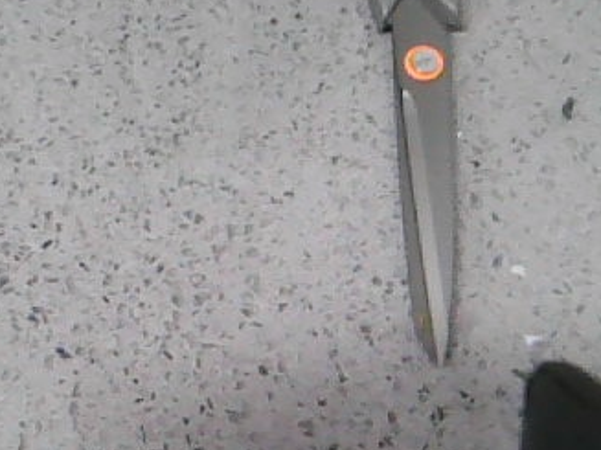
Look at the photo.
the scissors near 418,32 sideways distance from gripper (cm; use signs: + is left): -5.4
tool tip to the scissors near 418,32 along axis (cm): 15.0
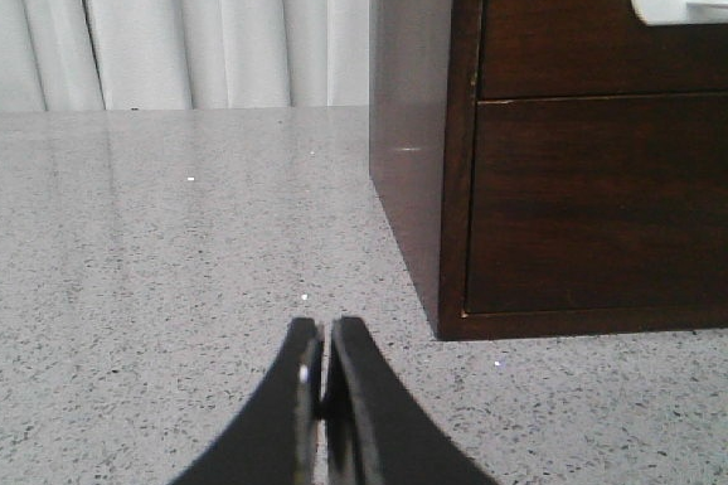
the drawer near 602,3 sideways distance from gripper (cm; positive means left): -11.2
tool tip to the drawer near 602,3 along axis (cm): 15.7
